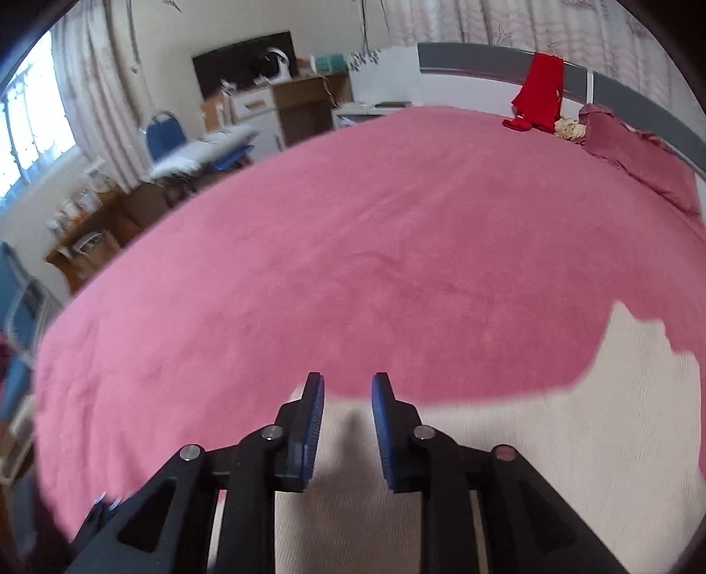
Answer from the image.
Of the two, pixel 199,164 and pixel 232,117, the one nearest the camera is pixel 199,164.
Seen from the camera, pixel 165,154 lies at a depth of 92.8 cm.
The camera depth at pixel 280,108 is 134.3 cm.
The depth gap between pixel 480,107 and the farther pixel 213,107 is 15.9 cm.
